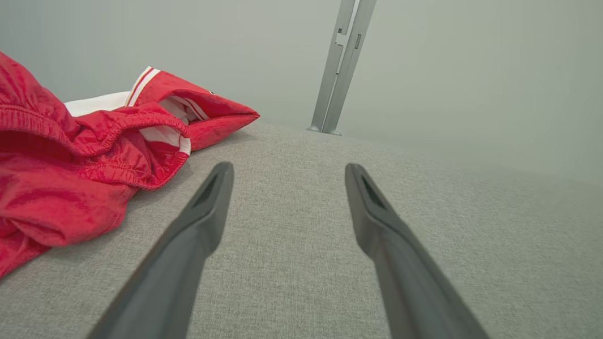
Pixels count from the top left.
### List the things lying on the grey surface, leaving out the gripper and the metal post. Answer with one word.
Clothing

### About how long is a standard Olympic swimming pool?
50 metres

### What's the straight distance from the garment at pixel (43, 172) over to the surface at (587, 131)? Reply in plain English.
The 3D distance between the garment at pixel (43, 172) and the surface at (587, 131) comes to 1.193 metres.

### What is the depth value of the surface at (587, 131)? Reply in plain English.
The distance between the lens and the surface at (587, 131) is 0.809 metres.

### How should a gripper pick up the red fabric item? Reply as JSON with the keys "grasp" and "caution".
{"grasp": "pinch a raised fold of the fabric between the fingers", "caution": "lift slowly, as the cloth is soft and may slip or drag"}

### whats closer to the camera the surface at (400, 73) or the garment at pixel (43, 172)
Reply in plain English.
Depth-wise, of the surface at (400, 73) and the garment at pixel (43, 172), the nearer is the garment at pixel (43, 172).

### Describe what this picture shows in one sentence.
A crumpled red garment with white trim lies on the left of a grey textured surface, with two dark gripper fingers in front and a metal post against a pale wall behind.

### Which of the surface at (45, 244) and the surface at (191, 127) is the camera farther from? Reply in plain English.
Of the surface at (45, 244) and the surface at (191, 127), the one with the larger depth is the surface at (191, 127).

